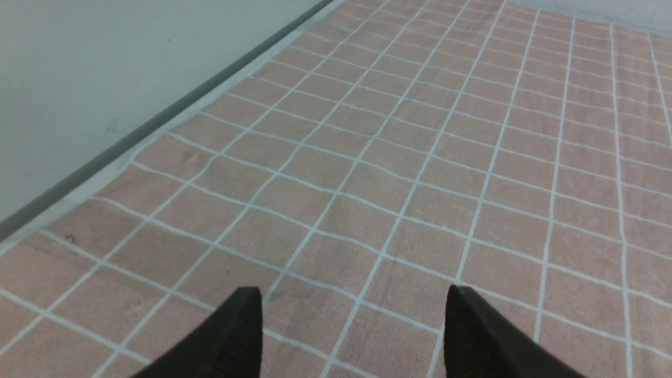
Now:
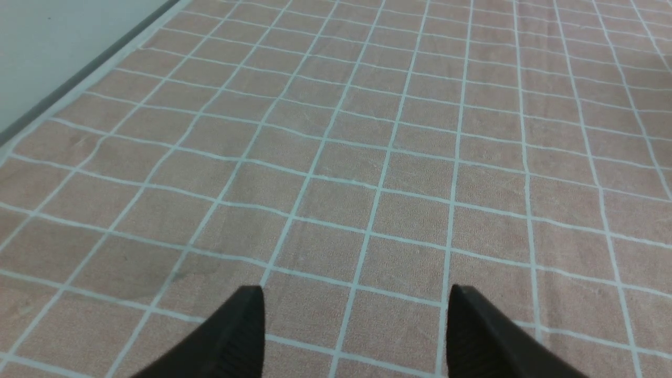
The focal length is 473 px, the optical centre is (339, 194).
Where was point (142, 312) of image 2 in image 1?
hidden
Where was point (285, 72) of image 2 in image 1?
[382, 112]
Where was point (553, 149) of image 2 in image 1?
[652, 221]
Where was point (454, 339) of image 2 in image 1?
on the gripper
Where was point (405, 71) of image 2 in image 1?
[499, 124]
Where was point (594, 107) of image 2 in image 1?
out of view
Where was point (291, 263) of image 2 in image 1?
[380, 300]
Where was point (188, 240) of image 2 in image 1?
[285, 262]
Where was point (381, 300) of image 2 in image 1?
hidden
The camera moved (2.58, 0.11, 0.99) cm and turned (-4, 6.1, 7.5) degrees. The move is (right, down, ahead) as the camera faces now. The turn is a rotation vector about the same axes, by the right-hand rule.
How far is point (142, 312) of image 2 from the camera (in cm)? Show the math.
Match in image 1: hidden, so can't triangulate
Estimated depth ≈ 22.2 cm
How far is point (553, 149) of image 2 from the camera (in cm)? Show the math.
Match in image 1: (652, 221)
Lens distortion: small
Corrected for the turn = (652, 221) rotated by (4, -6.1, -7.5) degrees = (583, 152)
Shift in x = 583 - 553 = 30 px
Pixels from centre = 583 - 339 = 244 px
Depth = (focal length * move right - pixels from centre * move ahead) / shift = (473 * 2.58 - 244 * 0.99) / 30 = (1220.34 - 241.56) / 30 = 978.78 / 30 = 32.6 cm
